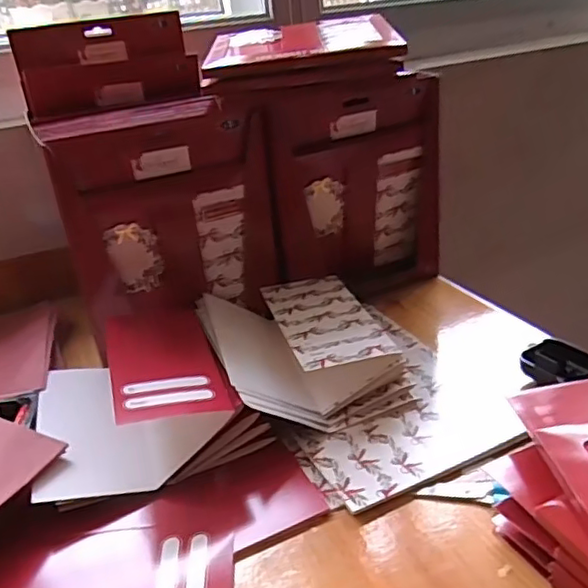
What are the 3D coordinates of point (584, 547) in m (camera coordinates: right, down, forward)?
(0.157, 0.137, 0.329)

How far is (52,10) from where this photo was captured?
3.311 feet

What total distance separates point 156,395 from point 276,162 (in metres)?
0.275

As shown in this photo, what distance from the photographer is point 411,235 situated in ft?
2.411

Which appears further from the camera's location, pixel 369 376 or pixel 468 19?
pixel 468 19

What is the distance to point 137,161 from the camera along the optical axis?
22.49 inches

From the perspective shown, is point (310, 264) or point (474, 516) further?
point (310, 264)

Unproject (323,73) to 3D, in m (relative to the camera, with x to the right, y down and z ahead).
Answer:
(0.029, -0.217, 0.599)

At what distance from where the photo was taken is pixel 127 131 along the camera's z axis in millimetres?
559

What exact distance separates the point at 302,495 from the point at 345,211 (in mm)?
313

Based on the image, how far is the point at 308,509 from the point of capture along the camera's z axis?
50.7cm

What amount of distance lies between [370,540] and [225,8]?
0.778 metres

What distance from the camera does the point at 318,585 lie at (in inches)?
15.17

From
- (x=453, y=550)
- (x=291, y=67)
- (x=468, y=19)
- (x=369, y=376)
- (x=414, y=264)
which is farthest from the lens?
(x=468, y=19)

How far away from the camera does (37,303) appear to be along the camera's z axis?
0.769 meters

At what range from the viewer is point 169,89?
29.34 inches

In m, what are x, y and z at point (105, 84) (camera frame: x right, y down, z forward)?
(-0.225, -0.250, 0.726)

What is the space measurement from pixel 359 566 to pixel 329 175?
0.393 meters

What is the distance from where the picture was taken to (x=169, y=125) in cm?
57.3

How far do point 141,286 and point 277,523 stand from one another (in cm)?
26.3

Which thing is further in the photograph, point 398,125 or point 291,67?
point 398,125

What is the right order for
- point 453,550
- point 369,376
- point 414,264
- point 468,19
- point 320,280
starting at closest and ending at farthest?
point 453,550 < point 369,376 < point 320,280 < point 414,264 < point 468,19

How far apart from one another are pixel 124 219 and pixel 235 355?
0.576 ft
